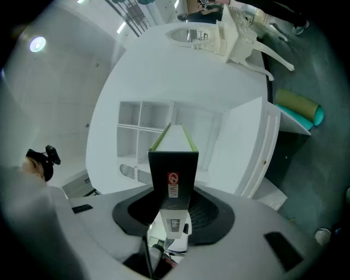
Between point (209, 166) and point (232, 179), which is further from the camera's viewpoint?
point (209, 166)

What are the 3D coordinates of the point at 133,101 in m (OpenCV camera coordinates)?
(-0.417, -0.400, 0.742)

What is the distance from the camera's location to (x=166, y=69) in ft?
2.734

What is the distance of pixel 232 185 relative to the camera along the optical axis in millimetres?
406

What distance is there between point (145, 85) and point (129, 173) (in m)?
1.123

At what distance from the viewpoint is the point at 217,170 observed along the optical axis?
26.35 inches

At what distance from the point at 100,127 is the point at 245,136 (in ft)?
6.327

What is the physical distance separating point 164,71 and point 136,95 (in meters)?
0.468

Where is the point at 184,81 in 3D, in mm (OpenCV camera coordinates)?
(109, -666, 823)

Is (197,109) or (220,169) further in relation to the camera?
(197,109)

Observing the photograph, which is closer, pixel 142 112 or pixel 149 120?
pixel 142 112

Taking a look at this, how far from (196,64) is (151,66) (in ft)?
1.881

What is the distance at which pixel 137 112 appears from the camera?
1002 mm

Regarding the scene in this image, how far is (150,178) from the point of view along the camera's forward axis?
2.791ft

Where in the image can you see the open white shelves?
(148, 117)

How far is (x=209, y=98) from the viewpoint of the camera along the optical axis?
2.623 feet

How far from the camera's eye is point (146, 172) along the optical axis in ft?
2.778

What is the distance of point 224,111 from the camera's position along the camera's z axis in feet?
2.454
